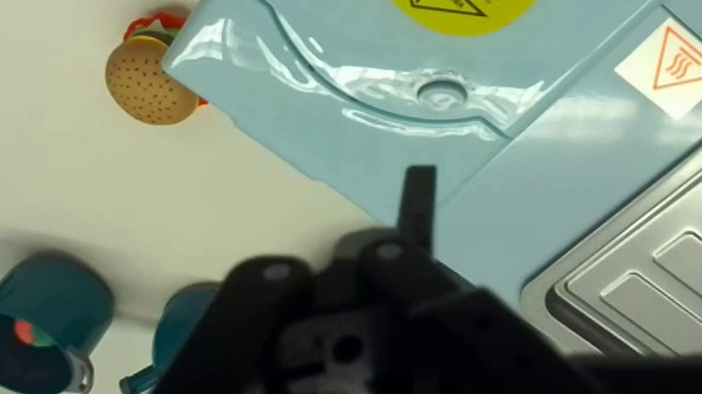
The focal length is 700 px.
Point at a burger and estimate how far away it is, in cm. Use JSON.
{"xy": [156, 101], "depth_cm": 50.4}
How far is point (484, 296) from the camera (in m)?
0.101
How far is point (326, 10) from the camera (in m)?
0.281
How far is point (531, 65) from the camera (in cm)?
28.2
